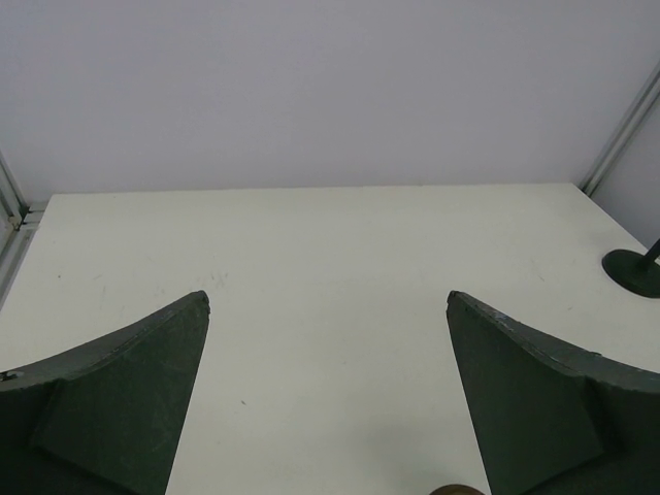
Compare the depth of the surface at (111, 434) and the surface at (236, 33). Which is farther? the surface at (236, 33)
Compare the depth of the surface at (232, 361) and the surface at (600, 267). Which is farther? the surface at (600, 267)
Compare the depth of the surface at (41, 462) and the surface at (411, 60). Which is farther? the surface at (411, 60)
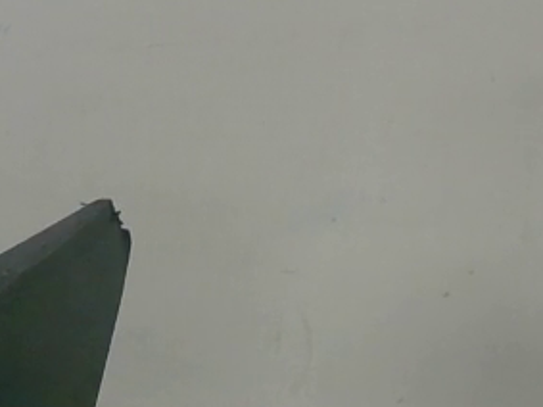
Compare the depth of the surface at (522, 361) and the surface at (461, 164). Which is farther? the surface at (461, 164)
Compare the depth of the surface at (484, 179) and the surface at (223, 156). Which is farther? the surface at (223, 156)
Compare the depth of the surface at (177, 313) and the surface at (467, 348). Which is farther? the surface at (177, 313)
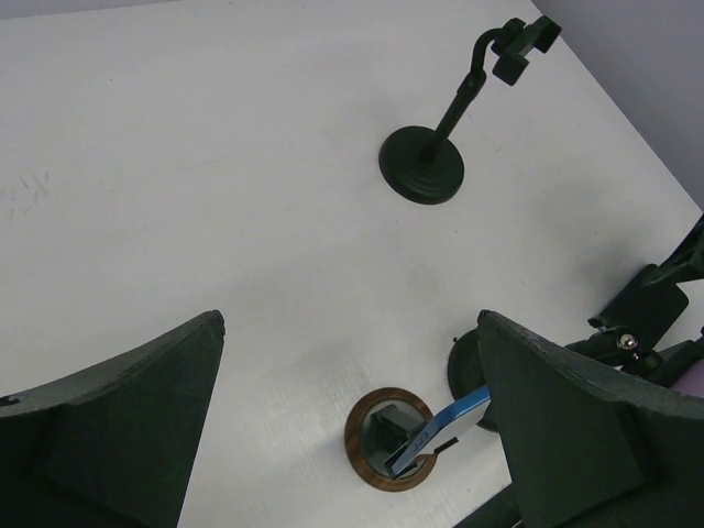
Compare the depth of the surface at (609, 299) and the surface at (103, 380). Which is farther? the surface at (609, 299)
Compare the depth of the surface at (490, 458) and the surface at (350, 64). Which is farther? the surface at (350, 64)
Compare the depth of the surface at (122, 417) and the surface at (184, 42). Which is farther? the surface at (184, 42)
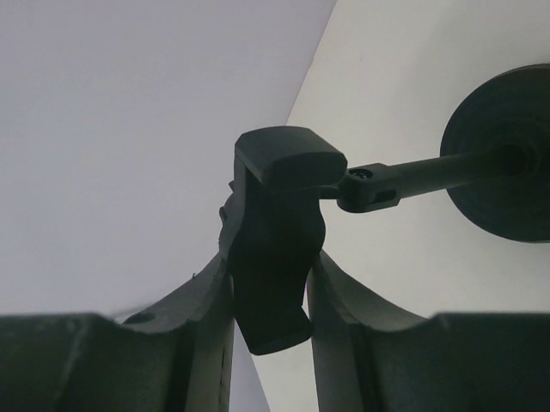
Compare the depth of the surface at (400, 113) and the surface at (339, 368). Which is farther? the surface at (400, 113)
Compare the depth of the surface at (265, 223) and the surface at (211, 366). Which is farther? the surface at (265, 223)
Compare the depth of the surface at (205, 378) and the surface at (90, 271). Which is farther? the surface at (90, 271)
